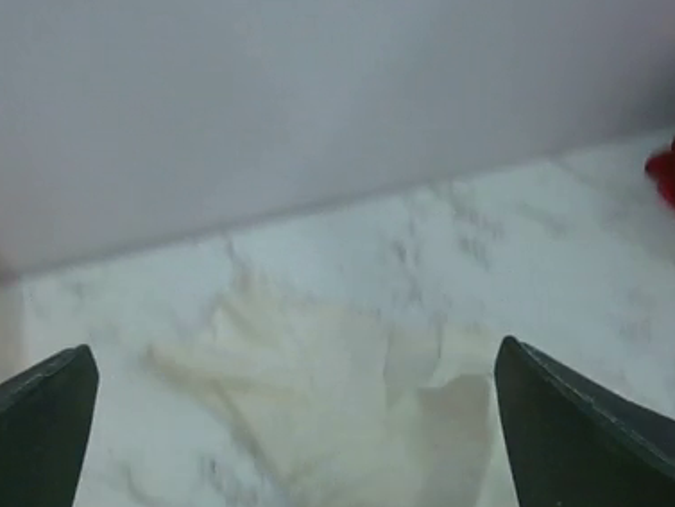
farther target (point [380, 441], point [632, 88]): point [632, 88]
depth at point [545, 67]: 77.4 centimeters
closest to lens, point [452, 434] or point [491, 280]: point [452, 434]
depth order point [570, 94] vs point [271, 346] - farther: point [570, 94]
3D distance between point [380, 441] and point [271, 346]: 14.0 centimeters
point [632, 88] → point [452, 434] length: 49.1 centimeters
